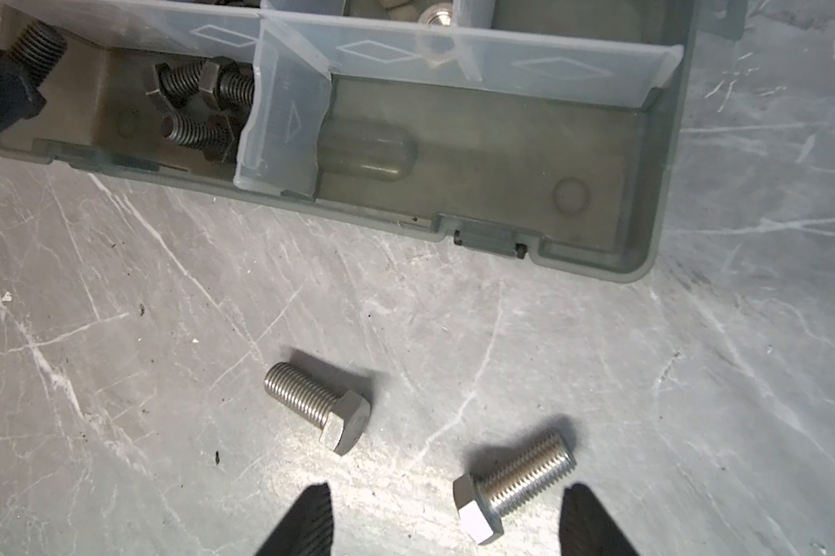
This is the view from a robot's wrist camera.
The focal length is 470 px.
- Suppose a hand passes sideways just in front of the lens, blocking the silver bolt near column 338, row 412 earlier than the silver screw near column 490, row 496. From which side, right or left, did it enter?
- left
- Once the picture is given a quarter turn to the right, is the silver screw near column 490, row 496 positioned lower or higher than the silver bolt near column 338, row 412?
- lower
